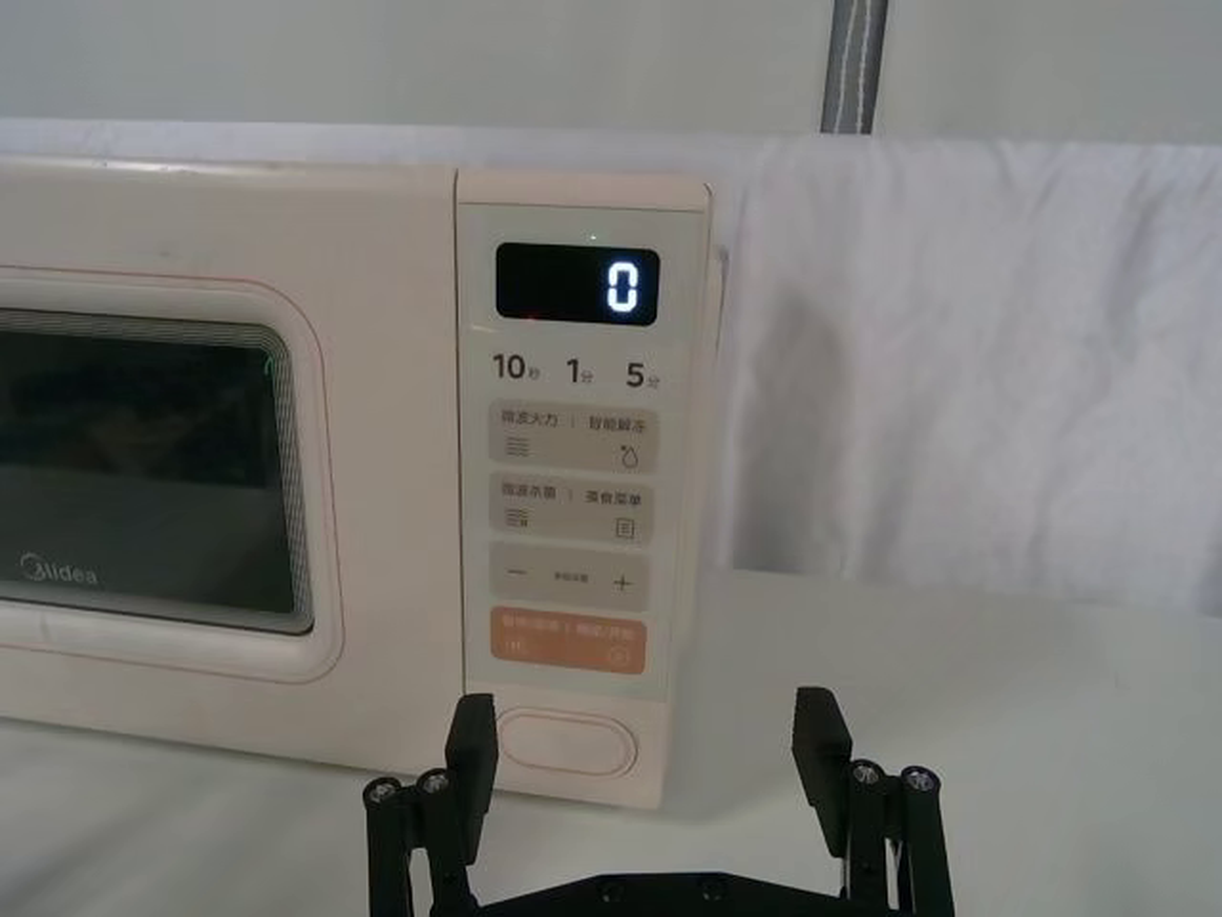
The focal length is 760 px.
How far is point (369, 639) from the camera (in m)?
0.29
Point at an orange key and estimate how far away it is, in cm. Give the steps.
Location: (571, 639)
Opposite edges: (491, 631), (647, 649)
Apparent size = √((647 − 491)² + (649 − 631)²) = 157 px
True size ≈ 5.8 cm
Depth = focal length × true size / apparent size = 760 × 5.8 / 157 = 28.1 cm
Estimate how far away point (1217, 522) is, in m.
0.55
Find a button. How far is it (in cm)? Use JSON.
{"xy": [562, 744], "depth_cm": 29.1}
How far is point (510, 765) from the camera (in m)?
0.30
